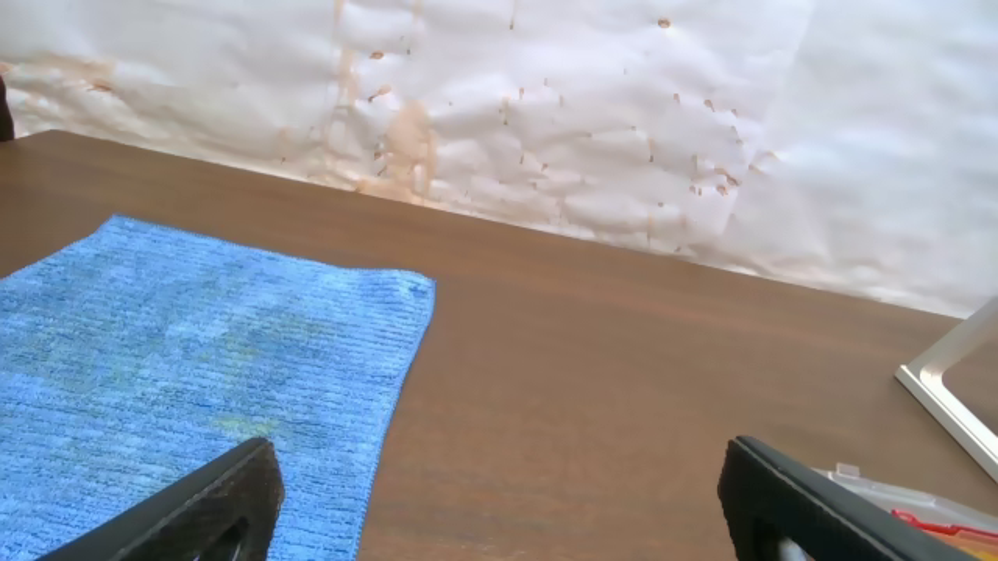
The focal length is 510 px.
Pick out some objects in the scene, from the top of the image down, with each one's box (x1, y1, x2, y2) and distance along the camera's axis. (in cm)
- blue towel: [0, 217, 434, 561]; 32.7 cm
- silver metal frame: [895, 298, 998, 482]; 46.3 cm
- clear plastic container: [816, 464, 998, 533]; 34.4 cm

